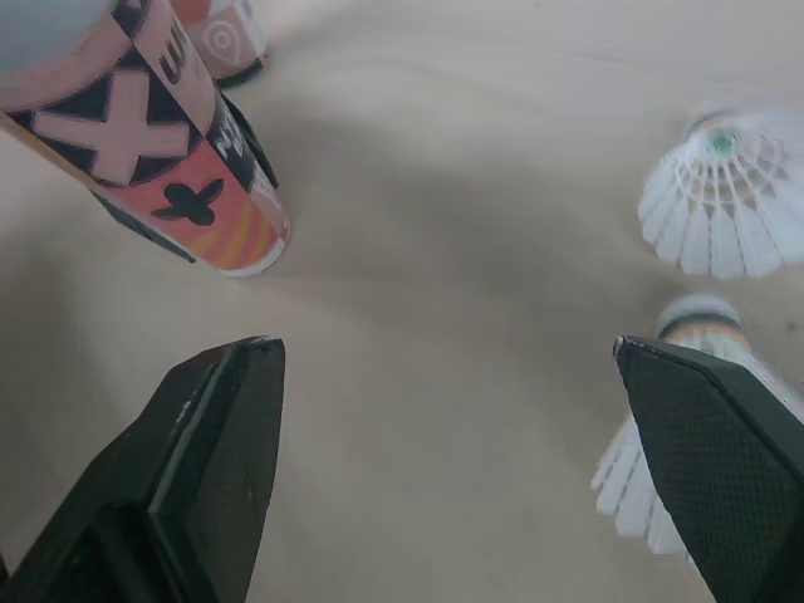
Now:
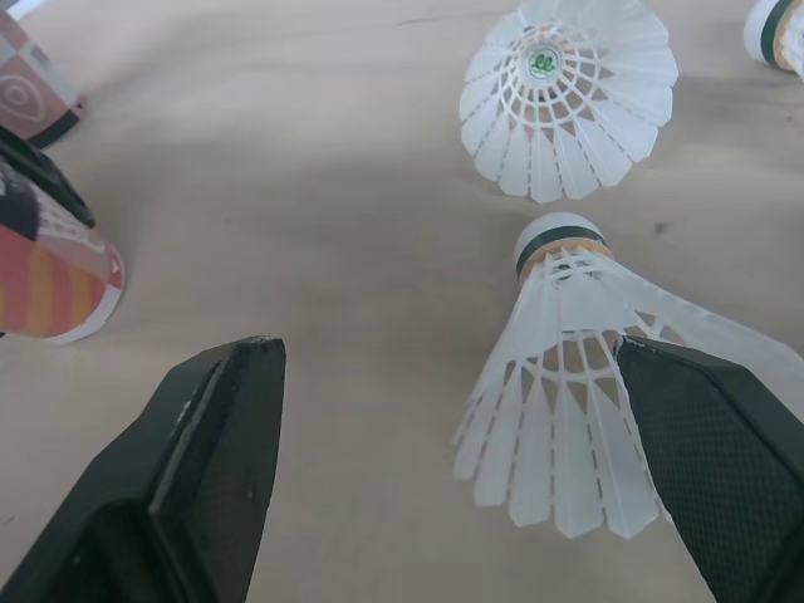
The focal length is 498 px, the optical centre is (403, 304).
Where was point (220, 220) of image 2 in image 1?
[382, 203]
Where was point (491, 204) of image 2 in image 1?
[637, 260]
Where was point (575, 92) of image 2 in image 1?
[745, 180]
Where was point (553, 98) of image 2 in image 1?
[721, 178]
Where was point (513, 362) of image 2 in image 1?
hidden
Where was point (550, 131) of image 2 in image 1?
[711, 208]
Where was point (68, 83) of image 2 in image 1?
[261, 33]
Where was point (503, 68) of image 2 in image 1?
[684, 143]
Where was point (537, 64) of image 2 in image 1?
[715, 144]
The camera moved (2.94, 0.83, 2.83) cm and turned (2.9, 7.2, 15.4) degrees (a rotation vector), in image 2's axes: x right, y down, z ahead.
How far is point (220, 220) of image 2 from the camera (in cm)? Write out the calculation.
Match in image 1: (382, 203)
Lens distortion: small
With the camera's turn undone = (382, 203) rotated by (-2.9, -7.2, -15.4) degrees = (297, 245)
Shift in x = 297 - 220 = 77 px
Pixels from centre = 297 - 403 = -106 px
Depth = (focal length × move right - pixels from centre × move ahead) / shift = (498 × 2.94 - (-106) × 2.83) / 77 = (1464.12 - (-299.98)) / 77 = 1764.1 / 77 = 22.9 cm
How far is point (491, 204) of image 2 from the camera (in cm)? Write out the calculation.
Match in image 1: (637, 260)
Lens distortion: small
With the camera's turn undone = (637, 260) rotated by (-2.9, -7.2, -15.4) degrees = (549, 237)
Shift in x = 549 - 491 = 58 px
Pixels from centre = 549 - 403 = 146 px
Depth = (focal length × move right - pixels from centre × move ahead) / shift = (498 × 2.94 - 146 × 2.83) / 58 = (1464.12 - 413.18) / 58 = 1050.94 / 58 = 18.1 cm
